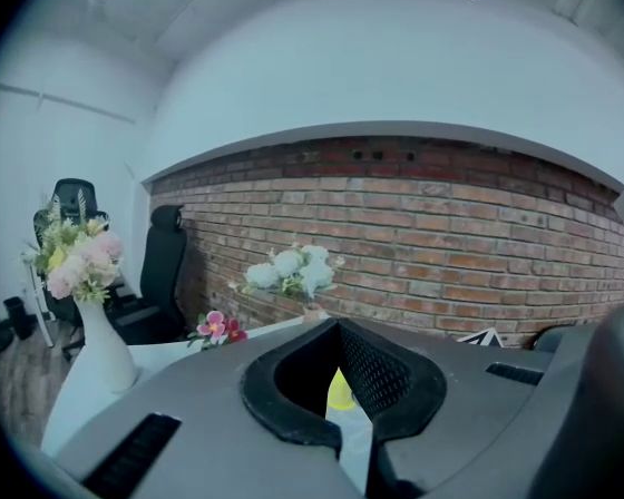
- Along the camera's depth axis, how much farther is pixel 183,293 than pixel 457,281, in mm? Leave out the unit.
= 785
- What depth would a depth sensor at the camera report for pixel 331,218, in mm? Leave out the unit.
= 631
- Is the camera closer to pixel 247,198 than to pixel 451,315? Return a boolean.
= false
- Estimate how far from the lens pixel 383,154 is. In mm, please. Leave out the unit.
= 518
- How far away does pixel 422,206 sit from the point where this was shot, in mm? Leave out the unit.
= 482
